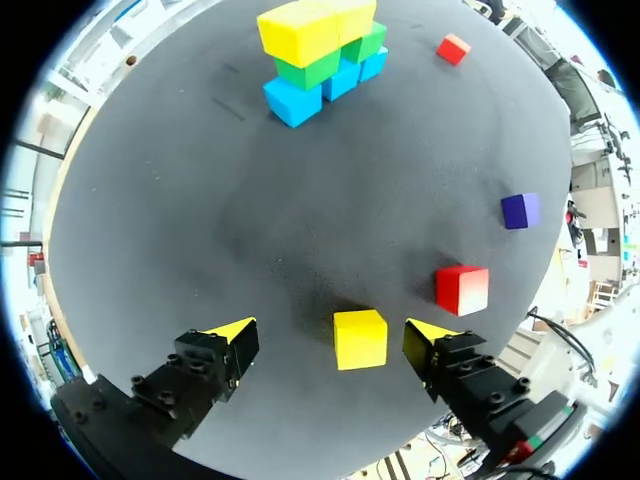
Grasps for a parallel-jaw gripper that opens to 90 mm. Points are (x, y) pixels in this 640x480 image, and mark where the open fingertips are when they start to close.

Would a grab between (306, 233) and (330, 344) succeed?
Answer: No

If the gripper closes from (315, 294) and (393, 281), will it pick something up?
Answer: No

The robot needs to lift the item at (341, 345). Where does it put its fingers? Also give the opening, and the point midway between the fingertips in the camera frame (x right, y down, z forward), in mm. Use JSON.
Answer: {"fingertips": [[317, 335], [393, 328]], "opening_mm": 53, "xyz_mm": [18, 61, 134]}

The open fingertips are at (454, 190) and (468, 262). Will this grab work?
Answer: No

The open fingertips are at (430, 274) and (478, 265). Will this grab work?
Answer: Yes

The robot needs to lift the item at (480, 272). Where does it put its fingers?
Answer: [[420, 294], [483, 266]]

